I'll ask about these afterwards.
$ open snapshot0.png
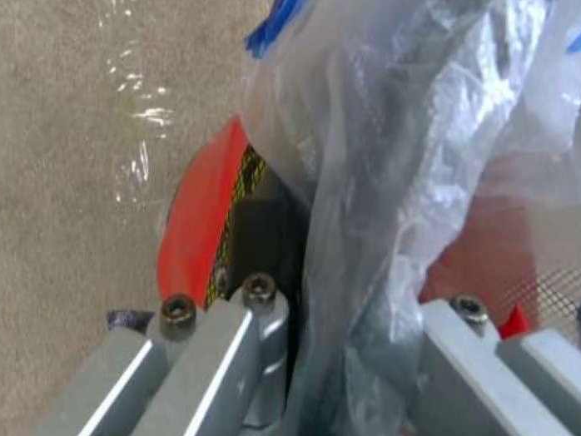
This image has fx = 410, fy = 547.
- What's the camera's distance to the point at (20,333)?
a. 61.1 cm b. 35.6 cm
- b
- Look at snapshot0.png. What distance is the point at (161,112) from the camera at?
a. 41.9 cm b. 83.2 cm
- a
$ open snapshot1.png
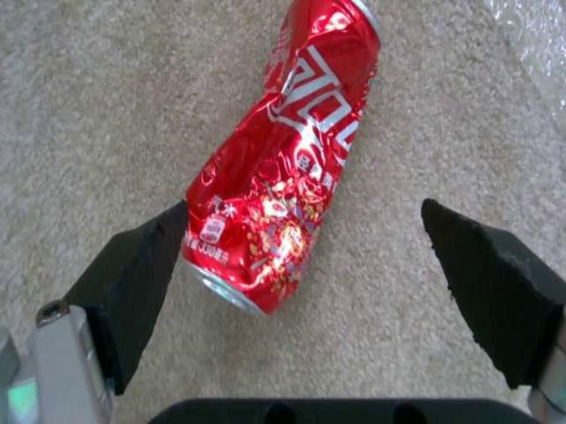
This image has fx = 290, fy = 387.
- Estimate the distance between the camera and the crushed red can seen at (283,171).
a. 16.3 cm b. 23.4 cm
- a
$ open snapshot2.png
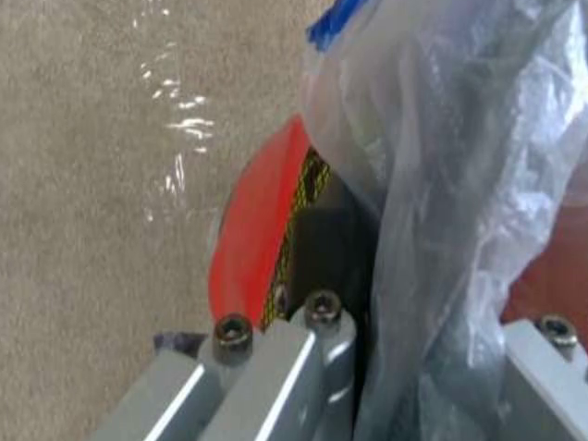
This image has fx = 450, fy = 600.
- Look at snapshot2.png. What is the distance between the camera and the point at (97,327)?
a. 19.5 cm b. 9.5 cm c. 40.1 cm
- c
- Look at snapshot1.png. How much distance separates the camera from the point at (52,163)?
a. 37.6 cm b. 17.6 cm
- b
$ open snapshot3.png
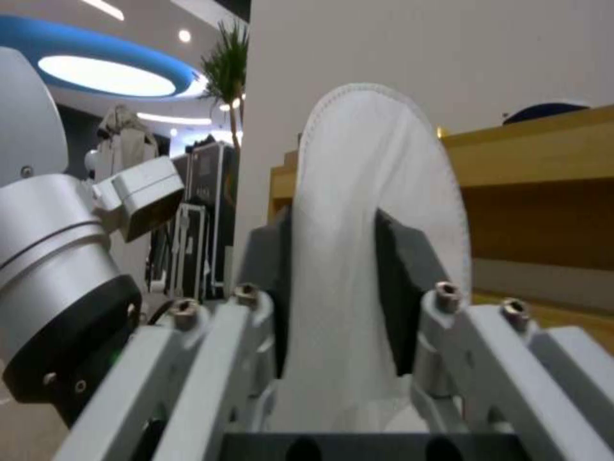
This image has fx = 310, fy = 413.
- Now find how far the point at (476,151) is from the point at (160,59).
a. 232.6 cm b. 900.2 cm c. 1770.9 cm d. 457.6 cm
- d
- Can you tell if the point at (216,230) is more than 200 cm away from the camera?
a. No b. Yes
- b
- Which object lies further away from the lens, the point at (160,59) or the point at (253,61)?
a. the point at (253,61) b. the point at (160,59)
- b
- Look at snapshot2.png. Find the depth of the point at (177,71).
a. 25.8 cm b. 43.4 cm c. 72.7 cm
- b
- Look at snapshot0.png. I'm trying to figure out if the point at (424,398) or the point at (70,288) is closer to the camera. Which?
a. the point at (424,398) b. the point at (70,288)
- a
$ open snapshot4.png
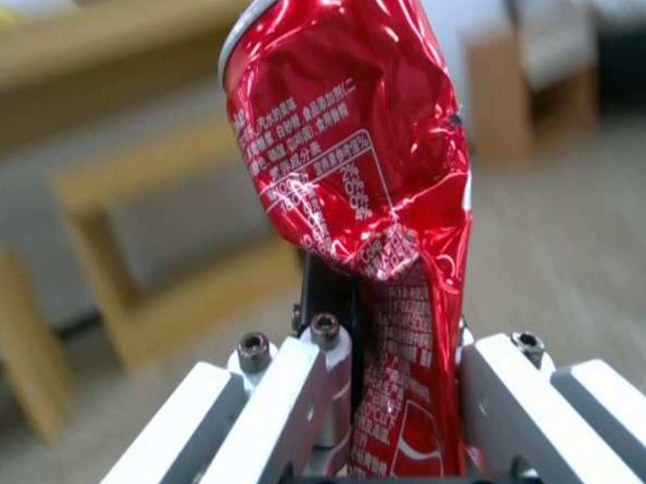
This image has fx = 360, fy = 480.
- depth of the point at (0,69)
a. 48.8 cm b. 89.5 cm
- b
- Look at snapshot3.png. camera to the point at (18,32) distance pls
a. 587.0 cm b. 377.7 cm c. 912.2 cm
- b
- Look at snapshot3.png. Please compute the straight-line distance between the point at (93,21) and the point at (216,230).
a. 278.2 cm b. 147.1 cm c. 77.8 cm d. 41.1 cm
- a
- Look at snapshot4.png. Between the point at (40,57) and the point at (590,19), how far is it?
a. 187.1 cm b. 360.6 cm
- a
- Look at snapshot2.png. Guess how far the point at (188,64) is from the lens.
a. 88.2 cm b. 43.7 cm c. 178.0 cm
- b
